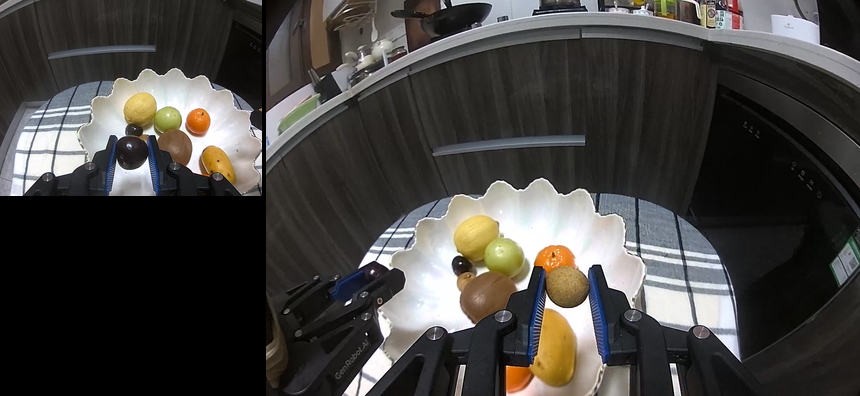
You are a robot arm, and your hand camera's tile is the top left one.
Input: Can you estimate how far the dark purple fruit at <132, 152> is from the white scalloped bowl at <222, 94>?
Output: Around 23.5 centimetres.
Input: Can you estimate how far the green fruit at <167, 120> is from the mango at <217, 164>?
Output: Around 10.5 centimetres.
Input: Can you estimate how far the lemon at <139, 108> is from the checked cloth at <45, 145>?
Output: Around 19.3 centimetres.
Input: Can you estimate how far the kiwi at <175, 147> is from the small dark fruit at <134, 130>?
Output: Around 7.4 centimetres.
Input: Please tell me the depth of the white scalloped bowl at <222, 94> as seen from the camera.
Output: Looks like 24.3 centimetres.
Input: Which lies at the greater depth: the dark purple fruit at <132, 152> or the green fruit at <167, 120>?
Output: the green fruit
